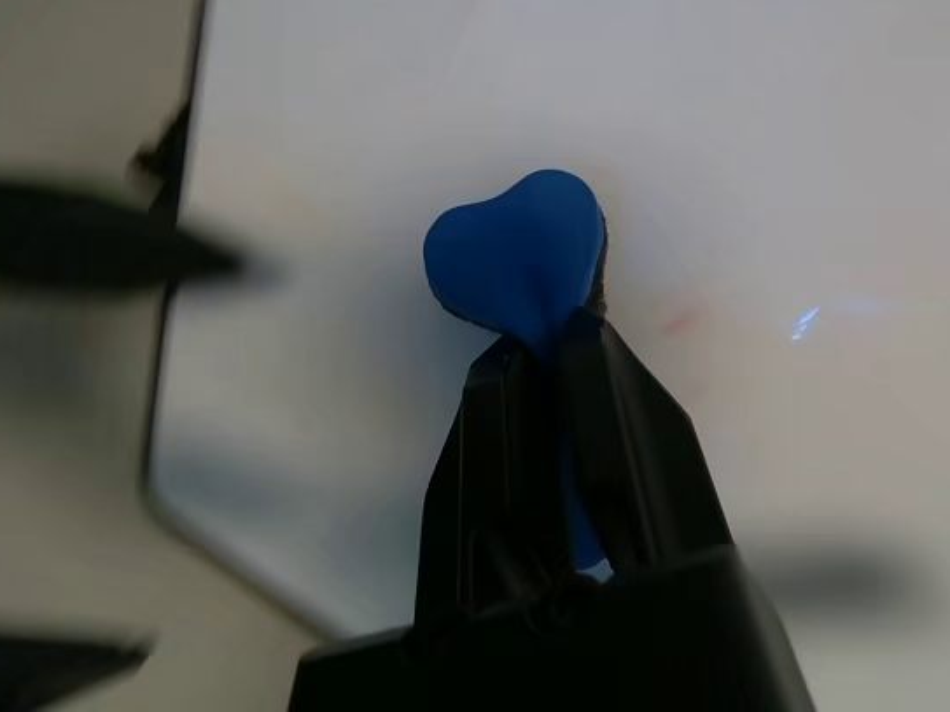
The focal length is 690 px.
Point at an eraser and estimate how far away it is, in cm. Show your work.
Location: (515, 247)
Edges: (481, 325), (552, 169)
Size in pixels = √((552 − 481)² + (325 − 169)²) = 171 px
Physical size ≈ 3.4 cm
Distance = focal length × physical size / size in pixels = 690 × 3.4 / 171 = 13.7 cm
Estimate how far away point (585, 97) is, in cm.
17.2
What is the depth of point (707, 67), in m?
0.160
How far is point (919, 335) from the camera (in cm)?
14.3
